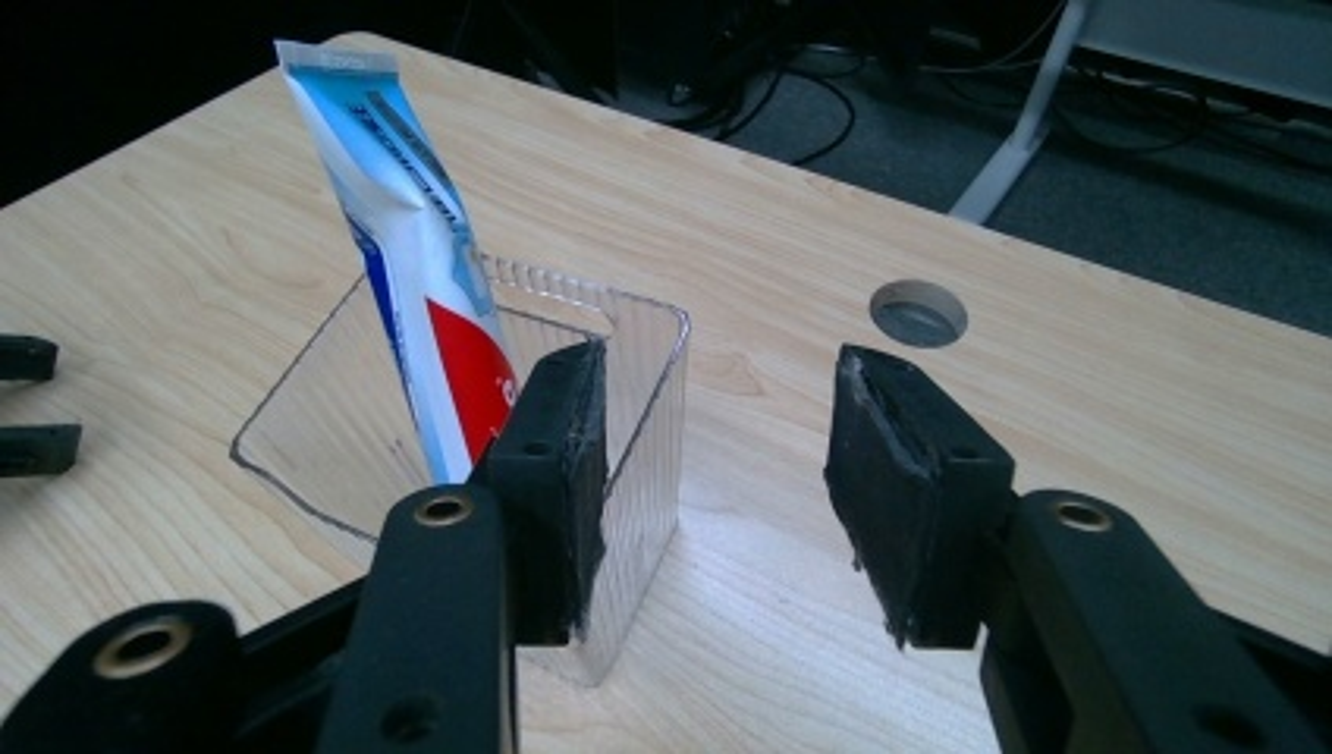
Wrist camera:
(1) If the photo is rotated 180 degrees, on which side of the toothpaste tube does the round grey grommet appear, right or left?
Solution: left
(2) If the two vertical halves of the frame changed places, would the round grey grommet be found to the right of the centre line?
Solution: no
